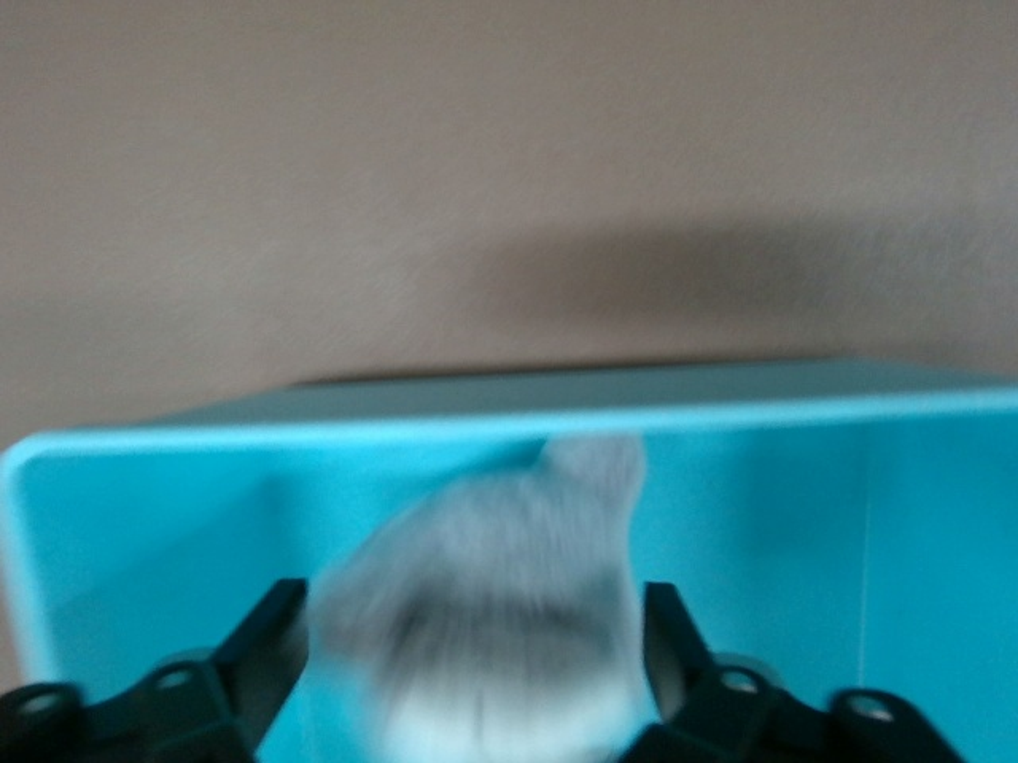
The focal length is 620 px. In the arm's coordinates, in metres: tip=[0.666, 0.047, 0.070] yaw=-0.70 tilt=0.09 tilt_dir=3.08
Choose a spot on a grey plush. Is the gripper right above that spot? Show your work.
Grey plush: at (487, 612)
Spot straight below the gripper: (475, 621)
Offset right in the picture ≈ 0.004 m
Offset up in the picture ≈ 0.005 m
Picture right, in the arm's axes = (cos(yaw), sin(yaw)) = (cos(-0.70), sin(-0.70)) = (0.765, -0.644)
Picture up, in the arm's axes = (-sin(yaw), cos(yaw)) = (0.644, 0.765)
Move = offset right × picture right + offset up × picture up = 0.004 × (0.765, -0.644) + 0.005 × (0.644, 0.765) = (0.006, 0.001) m
New position = tip + move = (0.666, 0.047) + (0.006, 0.001) = (0.672, 0.048) m
Length of the move = √(0.006² + 0.001²) = 0.006 m
Lined up (within 0.02 m)? 0.006 < 0.02, so yes
